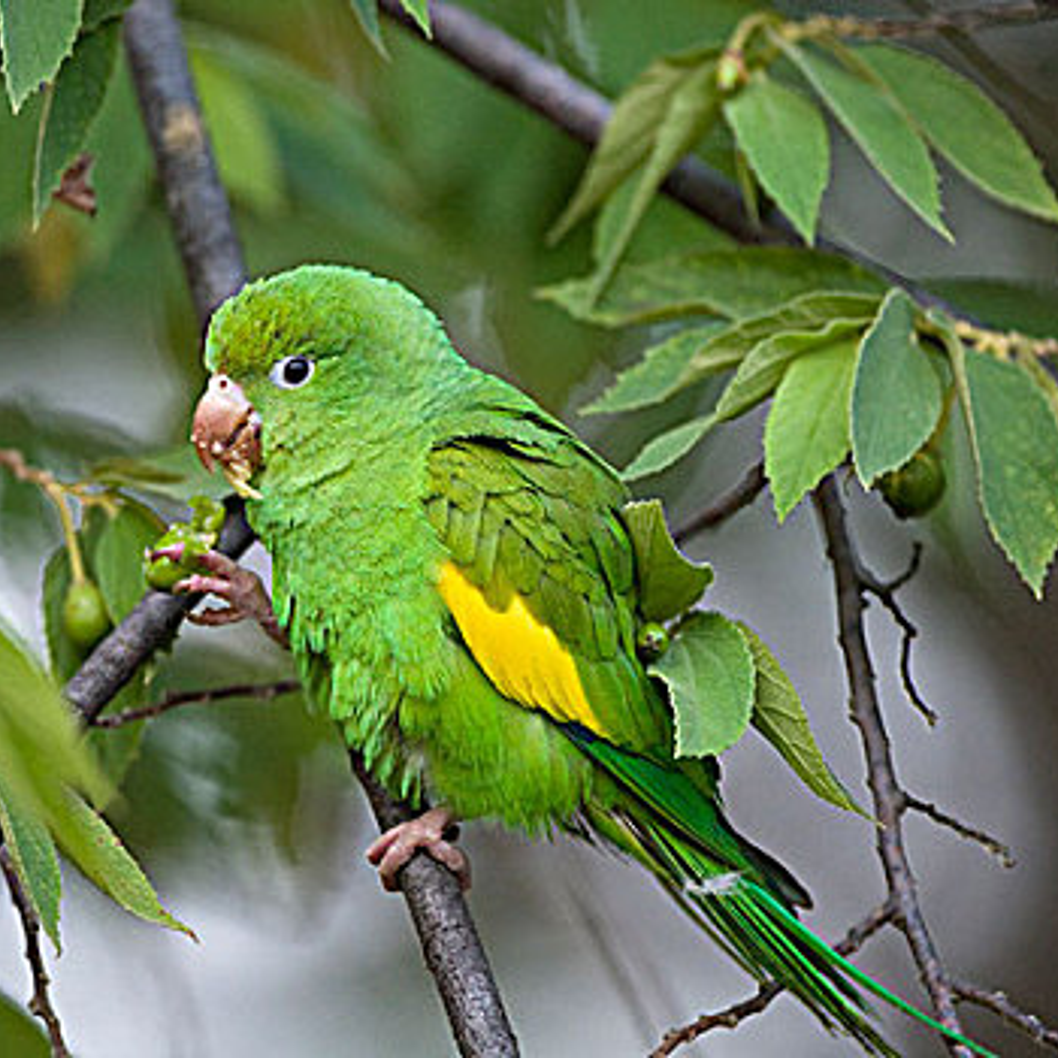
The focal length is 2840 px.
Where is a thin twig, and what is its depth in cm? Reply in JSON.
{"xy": [201, 699], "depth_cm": 61.9}
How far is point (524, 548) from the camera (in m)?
0.609
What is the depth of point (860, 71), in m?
0.674
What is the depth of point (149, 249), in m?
0.861
